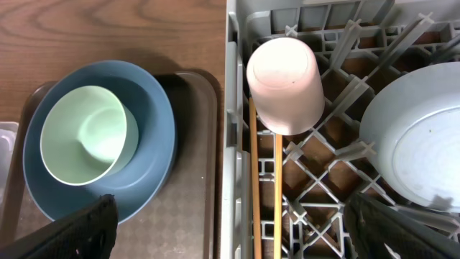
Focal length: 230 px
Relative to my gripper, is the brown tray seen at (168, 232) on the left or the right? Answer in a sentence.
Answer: The side of the gripper that the brown tray seen at (168, 232) is on is the left.
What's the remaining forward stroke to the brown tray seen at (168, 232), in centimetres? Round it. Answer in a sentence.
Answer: The axial distance from the jaws to the brown tray seen at (168, 232) is 13 centimetres.
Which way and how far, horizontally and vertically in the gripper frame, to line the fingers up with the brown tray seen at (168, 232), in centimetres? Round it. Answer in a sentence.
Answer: The sideways and vertical offset from the gripper's axis to the brown tray seen at (168, 232) is 7 centimetres left and 16 centimetres down.
